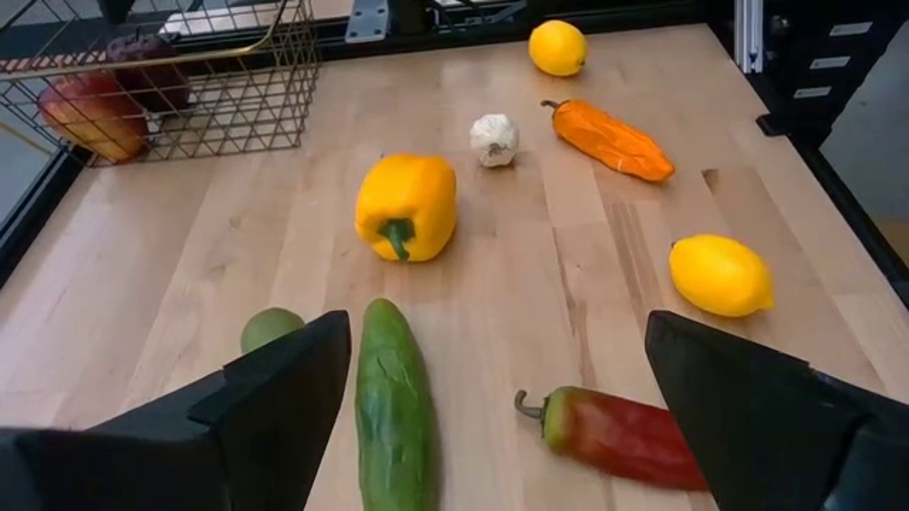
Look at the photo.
Query: my fingertips and the cucumber at (395, 410), less than 0.4 m apart? Answer yes or no.
Result: yes
Query: Robot, how far forward along the tool axis is the yellow pepper at (405, 219) from your fingertips?
Result: 0.229 m
Query: Left/right offset of the long red pepper at (611, 432) with respect to the end effector?
Result: 0.075 m to the right
